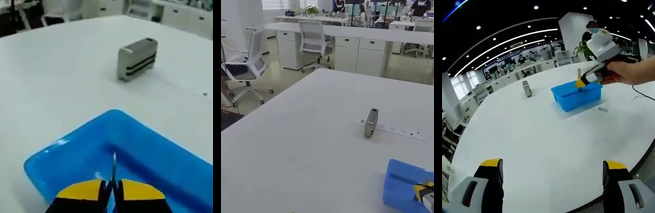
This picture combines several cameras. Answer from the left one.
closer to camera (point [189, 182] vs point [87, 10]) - Point [189, 182].
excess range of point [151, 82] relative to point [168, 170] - 195 mm.
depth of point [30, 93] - 318 mm.
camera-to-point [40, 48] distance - 499 mm.
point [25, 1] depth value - 1859 mm.
